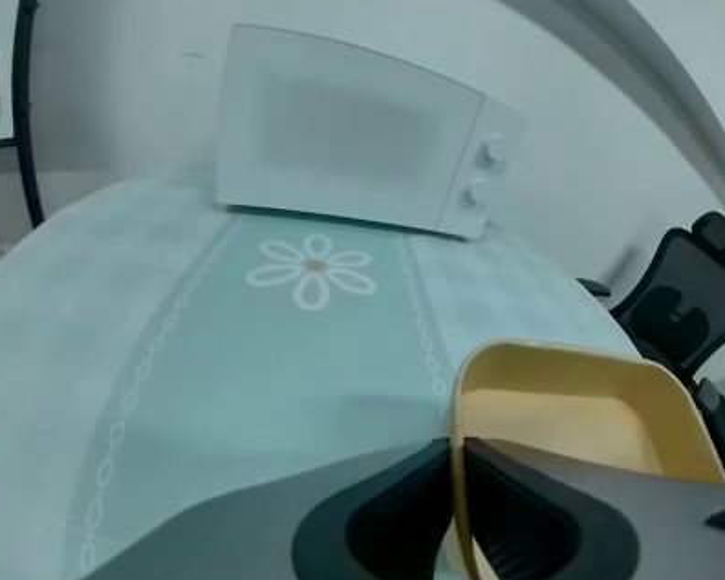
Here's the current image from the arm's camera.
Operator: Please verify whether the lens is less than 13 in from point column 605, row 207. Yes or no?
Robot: no
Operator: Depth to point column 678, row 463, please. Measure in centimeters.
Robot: 7.9 cm
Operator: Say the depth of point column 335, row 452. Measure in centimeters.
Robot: 17.5 cm
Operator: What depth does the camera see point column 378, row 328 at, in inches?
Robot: 11.0 in
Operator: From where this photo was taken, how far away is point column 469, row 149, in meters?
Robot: 0.390 m
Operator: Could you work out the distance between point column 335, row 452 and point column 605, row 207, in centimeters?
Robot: 123.2 cm
